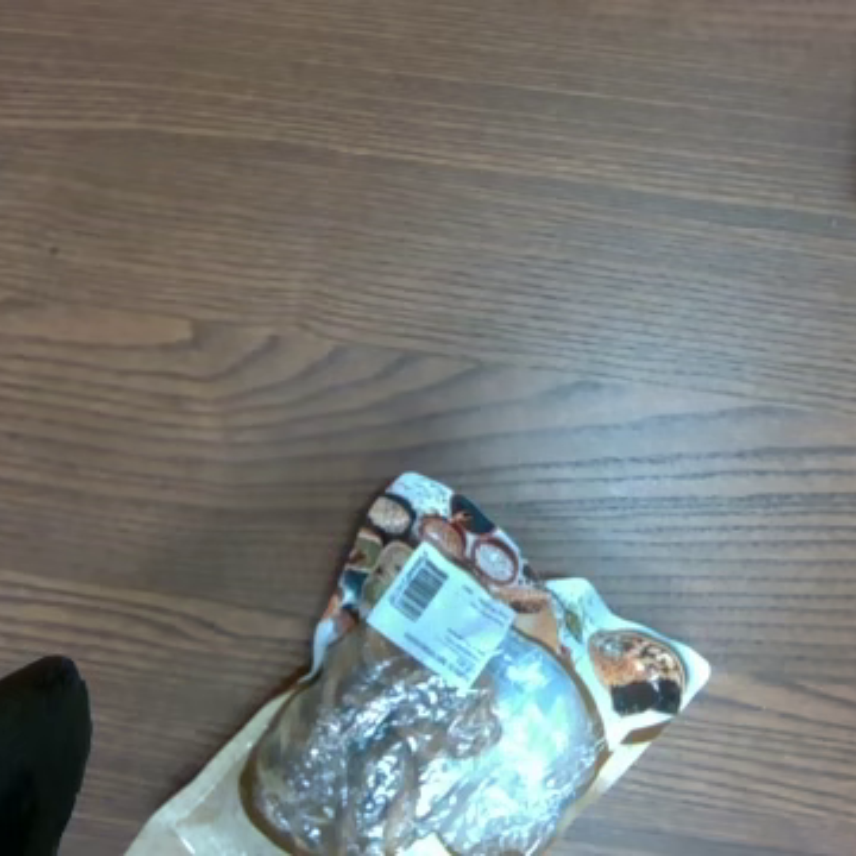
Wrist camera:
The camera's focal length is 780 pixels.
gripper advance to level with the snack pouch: 0.154 m
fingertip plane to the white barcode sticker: 0.172 m
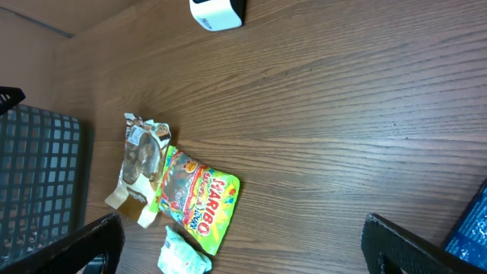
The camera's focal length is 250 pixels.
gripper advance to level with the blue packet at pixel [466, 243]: 0.104 m
